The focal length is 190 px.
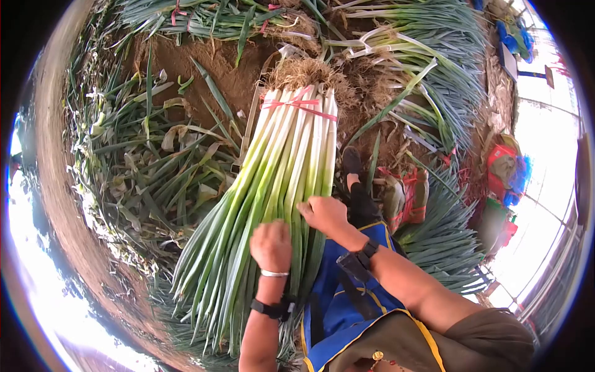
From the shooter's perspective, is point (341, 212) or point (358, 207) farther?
point (358, 207)

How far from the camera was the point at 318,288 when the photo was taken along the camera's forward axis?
476mm

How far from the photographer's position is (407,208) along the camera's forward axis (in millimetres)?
805

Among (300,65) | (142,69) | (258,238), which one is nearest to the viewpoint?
(258,238)

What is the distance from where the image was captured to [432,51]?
58.6 cm

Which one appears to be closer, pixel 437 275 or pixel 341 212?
pixel 341 212

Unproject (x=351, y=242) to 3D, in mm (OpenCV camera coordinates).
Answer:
(104, 119, 356)

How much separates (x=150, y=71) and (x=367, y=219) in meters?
1.278

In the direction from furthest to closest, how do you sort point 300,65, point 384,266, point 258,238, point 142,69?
1. point 142,69
2. point 300,65
3. point 258,238
4. point 384,266

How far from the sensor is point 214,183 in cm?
88.9

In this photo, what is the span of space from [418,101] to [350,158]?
533 mm

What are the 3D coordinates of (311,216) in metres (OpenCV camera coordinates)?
(0.026, 0.075, 0.408)

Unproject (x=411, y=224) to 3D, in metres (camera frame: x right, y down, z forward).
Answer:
(0.599, 0.231, 0.881)

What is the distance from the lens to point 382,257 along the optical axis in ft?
1.043

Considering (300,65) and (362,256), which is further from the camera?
(300,65)

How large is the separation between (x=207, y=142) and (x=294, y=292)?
752mm

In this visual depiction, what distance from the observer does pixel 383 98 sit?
2.570ft

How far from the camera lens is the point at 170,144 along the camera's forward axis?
76.3cm

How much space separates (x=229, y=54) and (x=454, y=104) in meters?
1.291

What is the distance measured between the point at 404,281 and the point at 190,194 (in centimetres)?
92.5

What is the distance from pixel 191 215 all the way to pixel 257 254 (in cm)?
67.6

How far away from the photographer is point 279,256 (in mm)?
363

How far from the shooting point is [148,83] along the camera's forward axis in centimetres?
66.2
